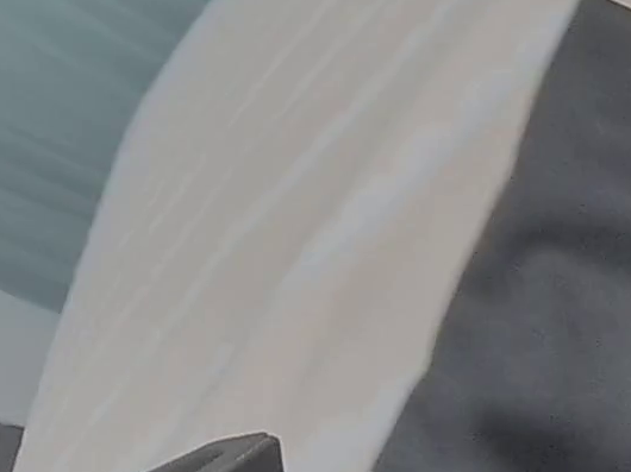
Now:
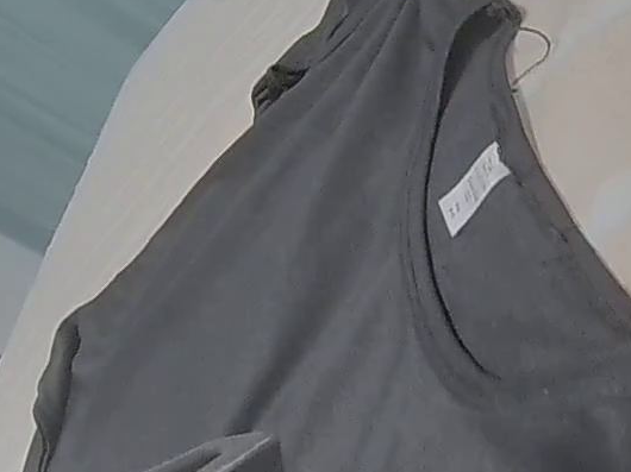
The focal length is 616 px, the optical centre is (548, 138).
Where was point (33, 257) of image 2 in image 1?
[51, 315]
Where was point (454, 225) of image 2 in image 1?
out of view
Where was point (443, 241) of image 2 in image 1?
out of view
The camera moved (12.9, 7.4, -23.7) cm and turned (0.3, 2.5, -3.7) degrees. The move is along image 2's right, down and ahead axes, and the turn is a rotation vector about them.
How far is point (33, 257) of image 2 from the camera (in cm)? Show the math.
Same point in image 1: (51, 315)
Lens distortion: too large to triangulate
Depth by eye ≈ 203.3 cm
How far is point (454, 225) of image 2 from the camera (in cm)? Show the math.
Same point in image 1: out of view, so can't triangulate
Depth by eye ≈ 20.9 cm
